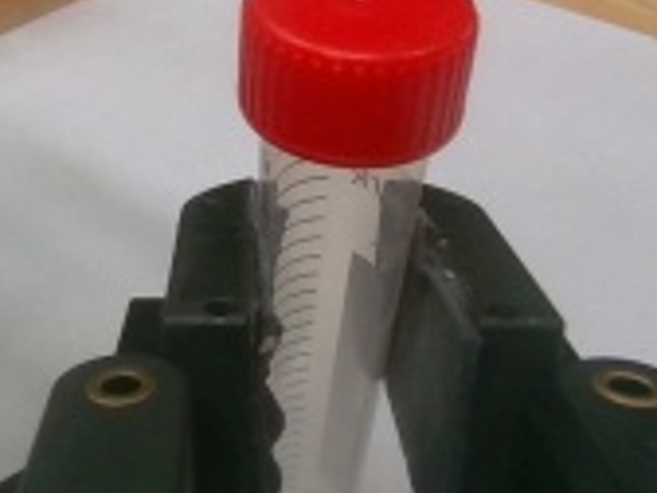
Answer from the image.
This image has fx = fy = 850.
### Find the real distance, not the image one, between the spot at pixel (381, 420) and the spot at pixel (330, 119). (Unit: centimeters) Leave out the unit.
20.0

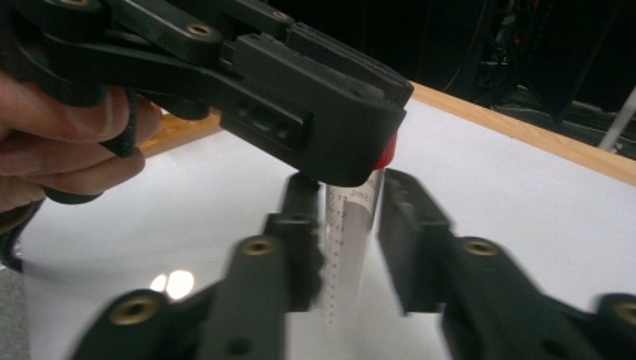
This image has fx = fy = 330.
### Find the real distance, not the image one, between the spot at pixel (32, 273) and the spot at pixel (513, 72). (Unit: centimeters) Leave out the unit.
215.1

